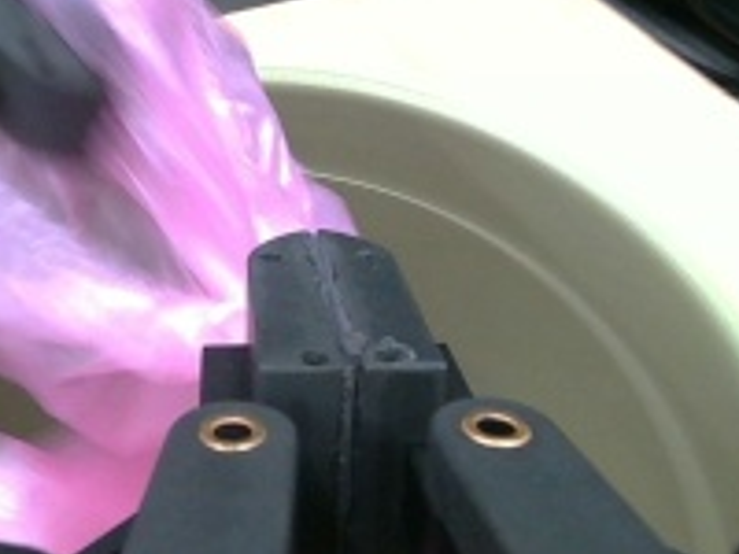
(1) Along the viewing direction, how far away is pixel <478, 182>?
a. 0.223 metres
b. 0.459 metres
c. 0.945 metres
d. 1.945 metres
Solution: a
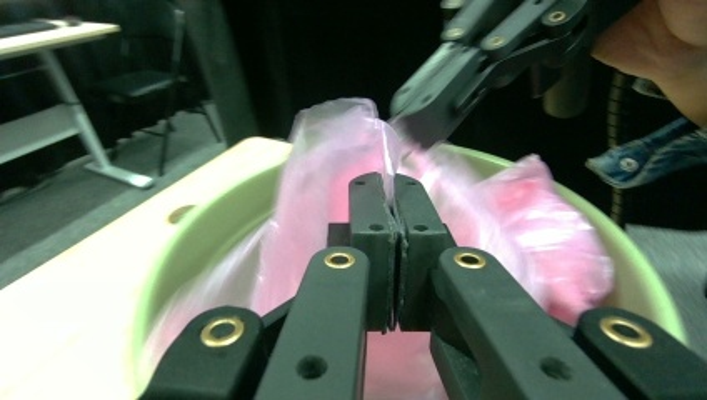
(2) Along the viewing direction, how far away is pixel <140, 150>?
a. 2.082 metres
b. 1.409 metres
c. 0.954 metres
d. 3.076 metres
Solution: a
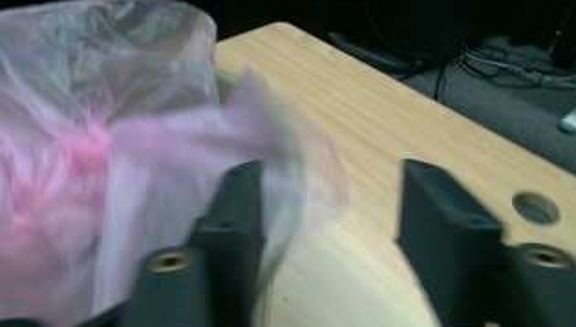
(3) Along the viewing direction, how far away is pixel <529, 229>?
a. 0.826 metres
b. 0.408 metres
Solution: b
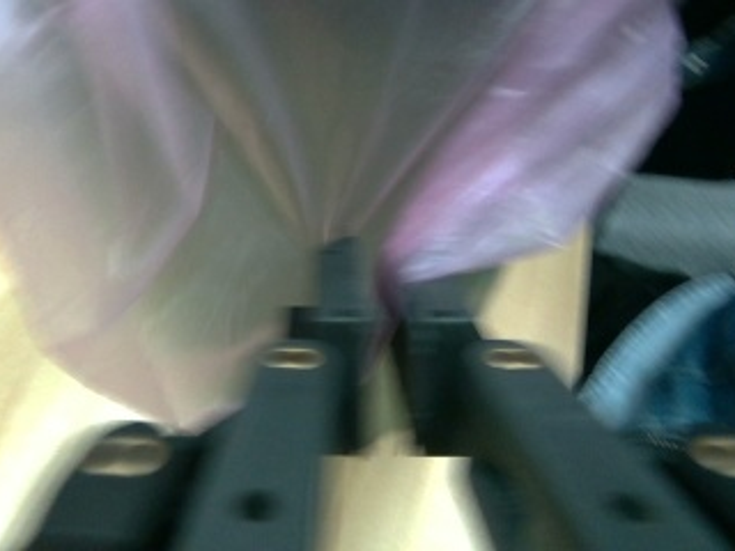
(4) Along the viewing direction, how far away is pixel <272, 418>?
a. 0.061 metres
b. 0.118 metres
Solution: a
